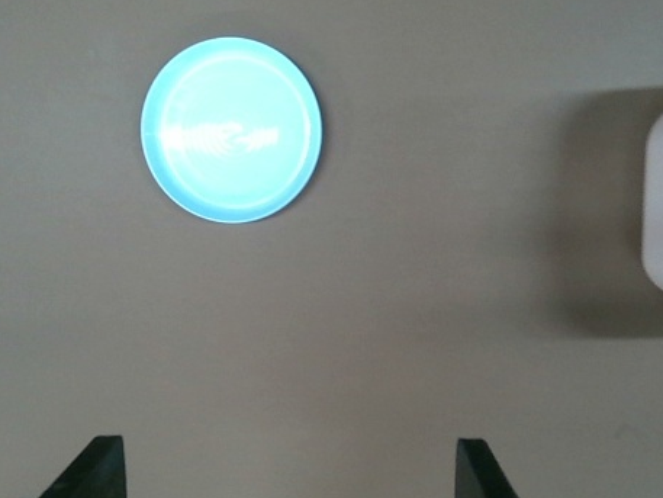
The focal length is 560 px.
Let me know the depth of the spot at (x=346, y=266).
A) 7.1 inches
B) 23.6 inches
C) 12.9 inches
B
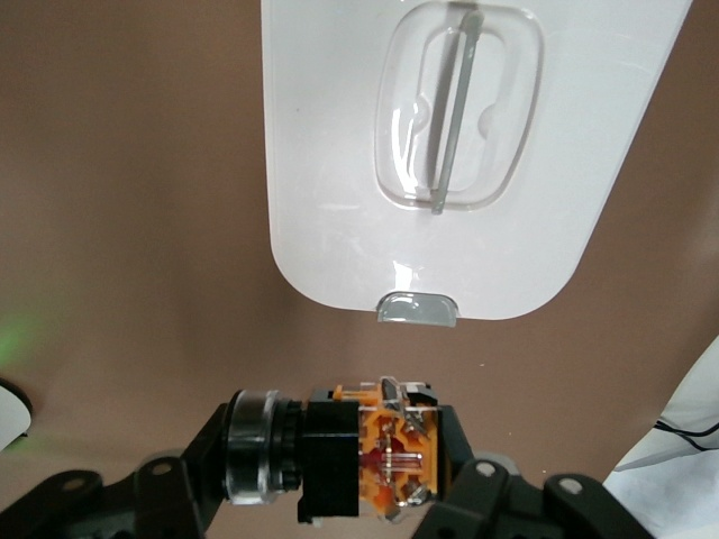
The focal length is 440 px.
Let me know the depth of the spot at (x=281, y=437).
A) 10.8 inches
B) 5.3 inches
B
